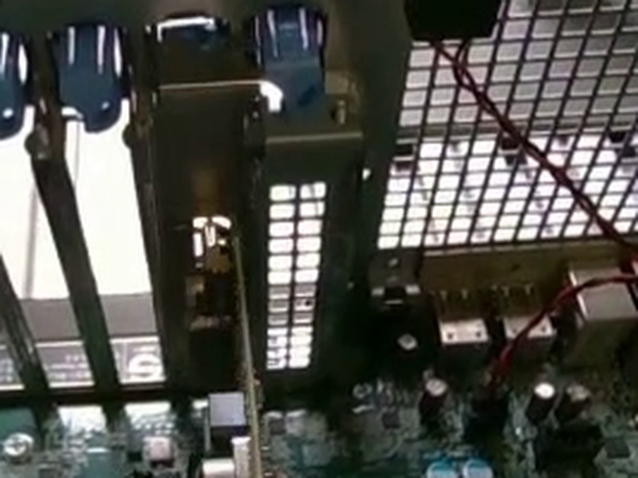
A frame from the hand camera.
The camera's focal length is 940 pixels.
Between the perforated slot covers at pixel [295, 276] and the surface at [369, 450], how far is it?
A) 7 cm B) 32 cm C) 19 cm D) 11 cm
A) 7 cm
Find the real distance, not the image one, between the surface at [189, 295] and the surface at [409, 452].
A) 17 cm B) 8 cm
B) 8 cm
How far into the scene is the surface at [369, 450], counting from the camera?
A) 27 cm B) 43 cm
A) 27 cm
From where the camera is, is the surface at [524, 333] the more distant one compared to the surface at [72, 266]?
A) No B) Yes
B) Yes
Is the separation between the surface at [168, 335] and the camera under 30 cm?
A) No B) Yes
B) Yes
